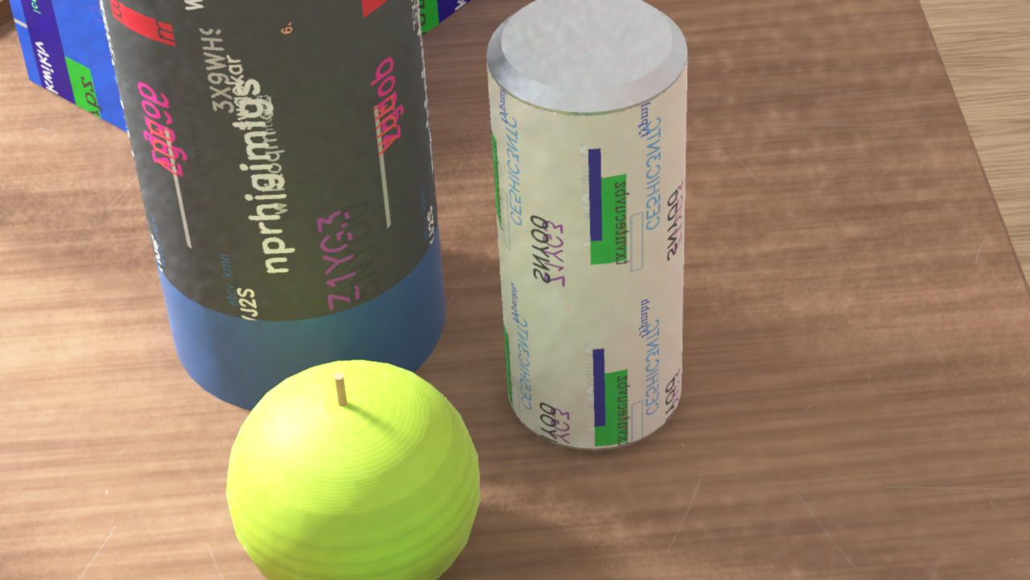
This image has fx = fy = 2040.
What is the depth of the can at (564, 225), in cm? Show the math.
Physical span ~ 5.2 cm
Edge pixels: (497, 225), (684, 225)
Span in the image = 684 - 497 = 187 px
Depth = focal length * physical span / span in the image = 2040 * 5.2 / 187 = 56.7 cm
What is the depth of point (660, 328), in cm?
58.1
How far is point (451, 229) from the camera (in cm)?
68.7
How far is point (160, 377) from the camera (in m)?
0.64
